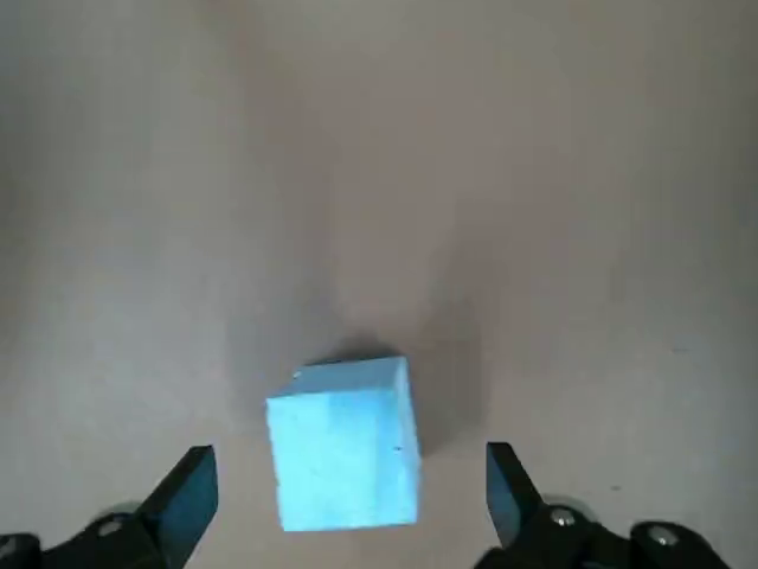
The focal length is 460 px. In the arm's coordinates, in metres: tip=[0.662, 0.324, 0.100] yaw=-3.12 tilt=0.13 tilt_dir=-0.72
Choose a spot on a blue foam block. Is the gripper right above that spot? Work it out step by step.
Blue foam block: pixel (344, 456)
Where the gripper would land: (369, 413)
Gap right in the image ≈ -0.010 m
Gap up in the image ≈ -0.019 m
Image right, in the arm's axes = (cos(yaw), sin(yaw)) = (cos(-3.12), sin(-3.12)) = (-1.000, -0.022)
Image up, in the arm's axes = (-sin(yaw), cos(yaw)) = (0.022, -1.000)
Move = gap right * image right + gap up * image up = -0.010 * (-1.000, -0.022) + (-0.019) * (0.022, -1.000) = (0.010, 0.019) m
New position = tip + move = (0.662, 0.324) + (0.010, 0.019) = (0.672, 0.343) m
Length of the move = sqrt(0.010^2 + 0.019^2) = 0.021 m
Lined up (within 0.02 m)? 0.021 >= 0.02, so no
